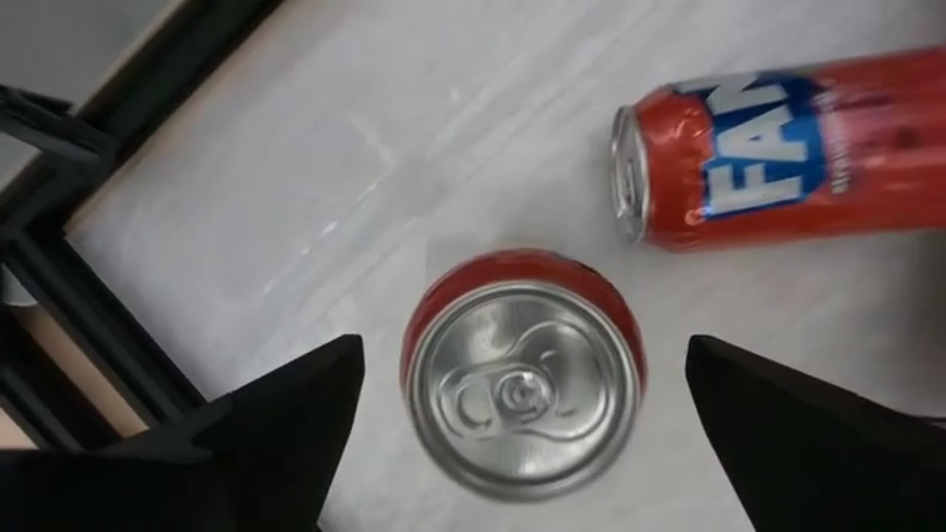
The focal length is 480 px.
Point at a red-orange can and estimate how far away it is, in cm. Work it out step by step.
Position in the image: (523, 371)
Endpoints: (523, 250), (523, 500)
Span in pixels = 500 - 250 = 250 px
Physical span ≈ 6.0 cm
Depth = focal length · physical span / span in pixels = 480 · 6.0 / 250 = 11.5 cm
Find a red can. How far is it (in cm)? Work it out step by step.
Position in the image: (776, 155)
Endpoints: (774, 71), (790, 238)
Span in pixels = √((790 - 774)² + (238 - 71)²) = 168 px
Physical span ≈ 5.8 cm
Depth = focal length · physical span / span in pixels = 480 · 5.8 / 168 = 16.6 cm
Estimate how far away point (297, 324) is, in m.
0.243
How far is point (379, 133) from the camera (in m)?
0.228
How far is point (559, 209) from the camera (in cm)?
22.6
